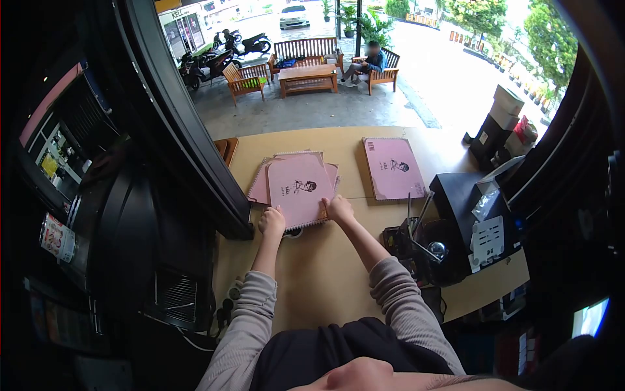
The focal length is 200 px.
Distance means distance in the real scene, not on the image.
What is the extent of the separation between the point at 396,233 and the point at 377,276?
24.0 cm

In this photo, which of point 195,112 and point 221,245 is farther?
point 221,245

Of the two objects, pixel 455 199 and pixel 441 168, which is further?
pixel 441 168

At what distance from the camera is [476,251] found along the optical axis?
0.45 m

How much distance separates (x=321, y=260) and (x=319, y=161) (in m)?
0.36

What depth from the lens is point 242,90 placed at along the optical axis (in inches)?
121.34

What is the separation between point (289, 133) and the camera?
0.90 metres

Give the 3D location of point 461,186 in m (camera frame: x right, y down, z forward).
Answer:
(0.538, -0.056, 0.599)

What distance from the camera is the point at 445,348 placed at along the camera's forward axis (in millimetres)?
192

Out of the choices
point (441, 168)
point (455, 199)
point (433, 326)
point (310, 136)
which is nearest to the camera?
point (433, 326)

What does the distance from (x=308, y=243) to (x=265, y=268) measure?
7.44 inches

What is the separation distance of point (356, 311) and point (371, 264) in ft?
0.59

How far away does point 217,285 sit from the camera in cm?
54.4

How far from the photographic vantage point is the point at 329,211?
581 millimetres

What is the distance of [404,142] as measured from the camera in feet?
2.60

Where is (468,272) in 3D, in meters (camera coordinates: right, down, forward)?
(0.467, 0.217, 0.454)

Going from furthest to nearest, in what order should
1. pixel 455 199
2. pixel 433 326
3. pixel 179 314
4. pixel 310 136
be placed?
pixel 310 136, pixel 455 199, pixel 179 314, pixel 433 326

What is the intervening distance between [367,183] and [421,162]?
0.962 ft

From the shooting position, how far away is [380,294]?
39.0 cm

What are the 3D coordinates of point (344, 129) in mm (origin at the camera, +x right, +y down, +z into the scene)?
(133, -338, 888)

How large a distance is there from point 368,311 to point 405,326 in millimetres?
262

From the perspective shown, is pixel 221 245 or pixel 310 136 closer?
pixel 221 245

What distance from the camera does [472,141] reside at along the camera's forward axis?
800mm
